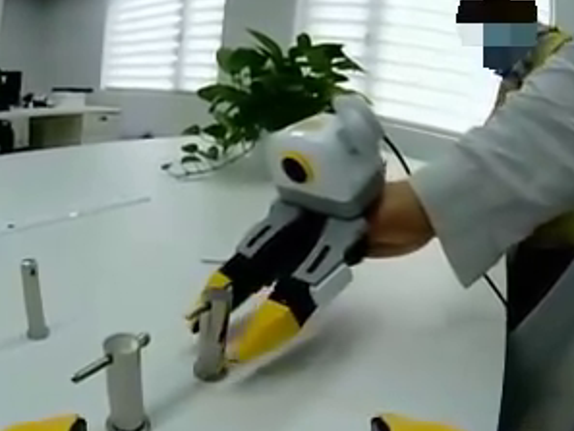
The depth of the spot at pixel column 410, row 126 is 240.4 cm.
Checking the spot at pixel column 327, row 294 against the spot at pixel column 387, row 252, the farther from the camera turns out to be the spot at pixel column 387, row 252.
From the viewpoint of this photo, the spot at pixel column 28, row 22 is 416.4 cm away.
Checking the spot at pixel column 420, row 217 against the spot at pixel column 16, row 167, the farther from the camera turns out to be the spot at pixel column 16, row 167.
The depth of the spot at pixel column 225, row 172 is 96.2 cm.
